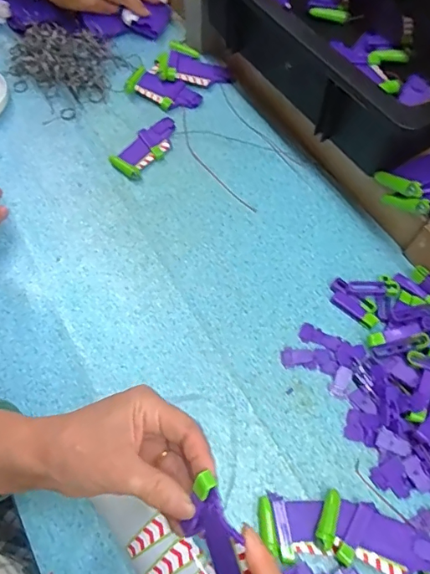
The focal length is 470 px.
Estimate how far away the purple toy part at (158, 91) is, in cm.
56.9
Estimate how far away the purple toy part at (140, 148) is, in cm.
53.8
